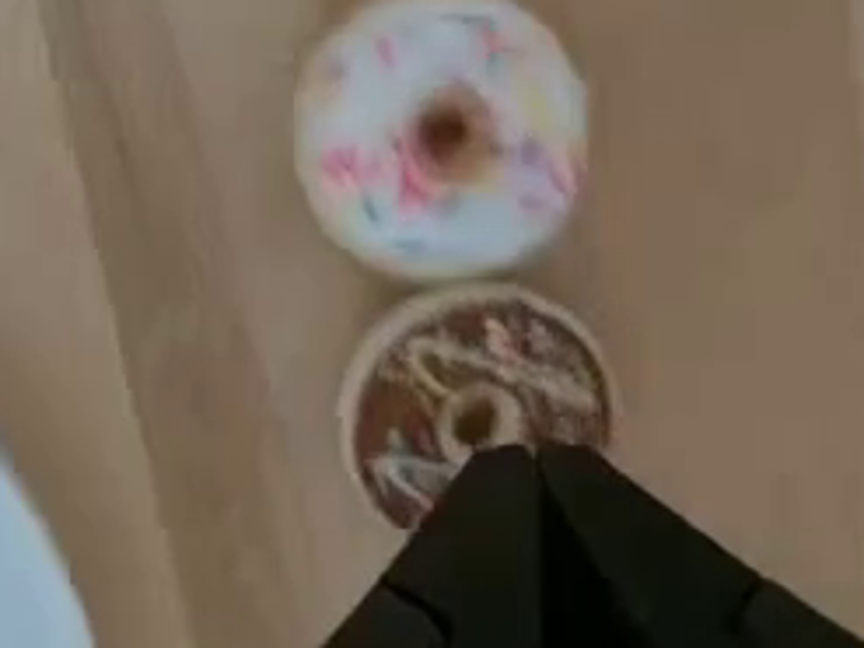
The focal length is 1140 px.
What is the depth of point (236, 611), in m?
0.219
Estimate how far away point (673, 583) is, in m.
0.075
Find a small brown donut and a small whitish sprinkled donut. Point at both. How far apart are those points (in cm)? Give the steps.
Small brown donut: pixel (477, 394), depth ~ 19.5 cm
Small whitish sprinkled donut: pixel (442, 131), depth ~ 18.9 cm
Gap across the image ~ 4.5 cm
Depth gap = 19.5 - 18.9 = 0.6 cm
Straight-line distance = sqrt(gap across the image**2 + depth gap**2) = sqrt(4.5**2 + 0.6**2) = 4.5 cm
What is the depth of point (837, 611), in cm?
22.8
